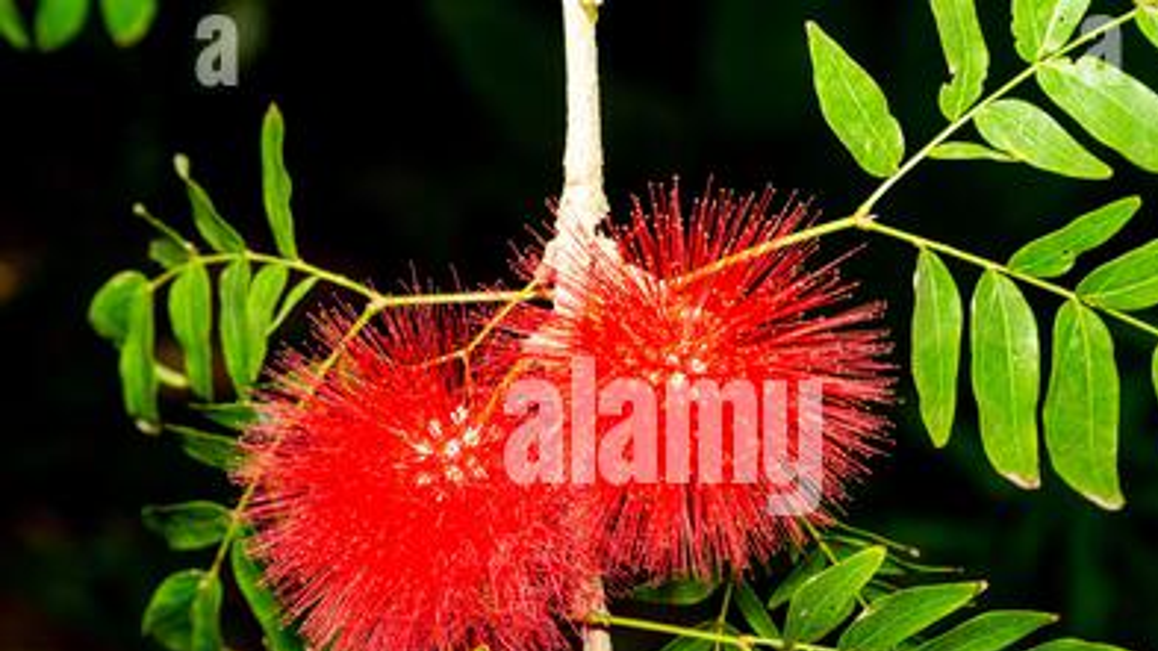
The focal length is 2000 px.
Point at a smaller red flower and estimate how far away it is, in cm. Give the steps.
Location: (711, 381)
Edge pixels: (696, 201), (732, 569)
Apparent span = sqrt((732 - 696)^2 + (569 - 201)^2) = 370 px
Physical span: about 6.0 cm
Depth = focal length * physical span / apparent span = 2000 * 6.0 / 370 = 32.4 cm
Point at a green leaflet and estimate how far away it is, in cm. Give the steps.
Location: (1006, 378)
Edge pixels: (997, 272), (1020, 487)
Apparent span = sqrt((1020 - 997)^2 + (487 - 272)^2) = 216 px
Physical span: about 3.4 cm
Depth = focal length * physical span / apparent span = 2000 * 3.4 / 216 = 31.5 cm
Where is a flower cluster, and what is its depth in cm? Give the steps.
Location: (655, 484)
Edge pixels: (266, 561), (873, 313)
Apparent span = sqrt((873 - 266)^2 + (561 - 313)^2) = 656 px
Physical span: about 10.8 cm
Depth = focal length * physical span / apparent span = 2000 * 10.8 / 656 = 32.9 cm
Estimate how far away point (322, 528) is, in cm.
34.3
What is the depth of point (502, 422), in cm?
32.6
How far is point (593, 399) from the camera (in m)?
0.315
